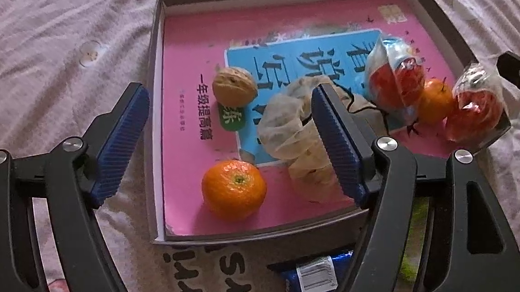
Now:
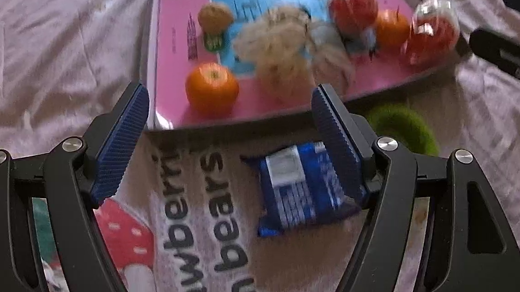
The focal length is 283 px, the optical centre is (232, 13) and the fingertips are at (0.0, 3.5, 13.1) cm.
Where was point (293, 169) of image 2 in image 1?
[326, 280]
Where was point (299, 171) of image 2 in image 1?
[332, 282]
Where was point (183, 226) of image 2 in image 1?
out of view
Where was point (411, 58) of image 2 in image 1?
[449, 132]
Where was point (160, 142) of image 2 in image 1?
[173, 244]
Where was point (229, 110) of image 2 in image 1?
[254, 212]
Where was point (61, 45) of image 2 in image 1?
[47, 103]
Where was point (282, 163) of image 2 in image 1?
[315, 274]
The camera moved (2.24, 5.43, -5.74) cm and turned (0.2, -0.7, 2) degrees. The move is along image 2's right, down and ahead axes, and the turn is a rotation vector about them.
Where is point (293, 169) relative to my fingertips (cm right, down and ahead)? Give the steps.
In image 1: (326, 280)
Lens distortion: too large to triangulate
Depth ~ 15.6 cm
Right of the camera ~ 3.8 cm
Down from the camera ~ 9.9 cm
Offset = (right, down, depth) - fingertips = (3.8, 9.9, 15.6) - (0.0, 3.5, 13.1) = (3.8, 6.4, 2.5) cm
Would the fingertips close on that exact spot? no
